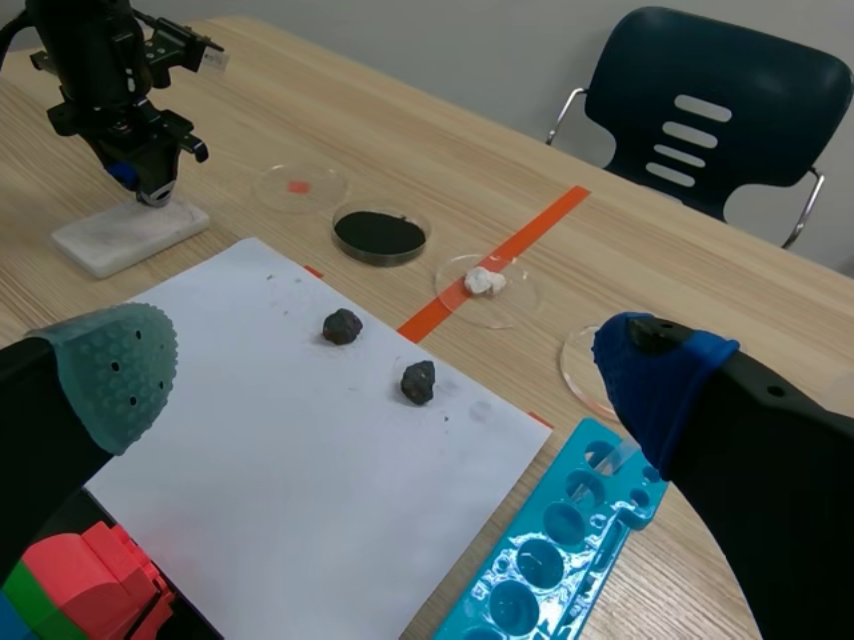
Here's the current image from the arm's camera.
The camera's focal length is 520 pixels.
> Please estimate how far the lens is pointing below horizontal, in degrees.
45 deg.
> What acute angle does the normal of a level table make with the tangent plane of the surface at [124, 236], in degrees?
88 deg.
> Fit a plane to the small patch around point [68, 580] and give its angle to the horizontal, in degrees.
14 deg.
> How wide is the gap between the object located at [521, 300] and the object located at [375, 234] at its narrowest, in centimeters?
2.6 cm.
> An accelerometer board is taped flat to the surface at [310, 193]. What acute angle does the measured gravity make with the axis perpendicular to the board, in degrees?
1 deg.
